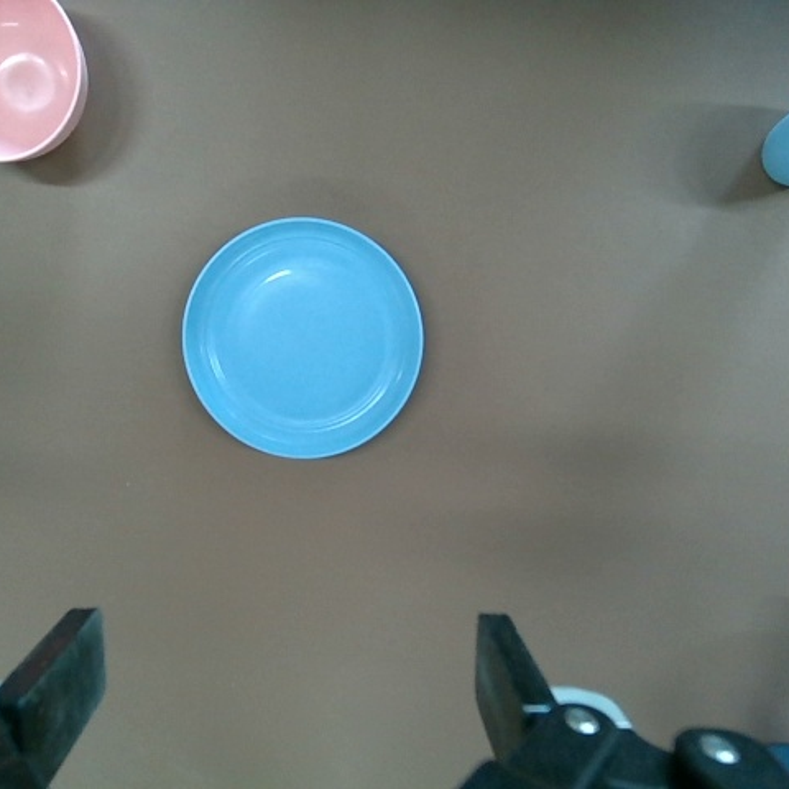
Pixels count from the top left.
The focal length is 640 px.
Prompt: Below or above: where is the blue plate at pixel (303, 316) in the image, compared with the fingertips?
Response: above

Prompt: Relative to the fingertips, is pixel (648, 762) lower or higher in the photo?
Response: lower

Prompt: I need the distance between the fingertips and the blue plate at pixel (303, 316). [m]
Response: roughly 0.400 meters

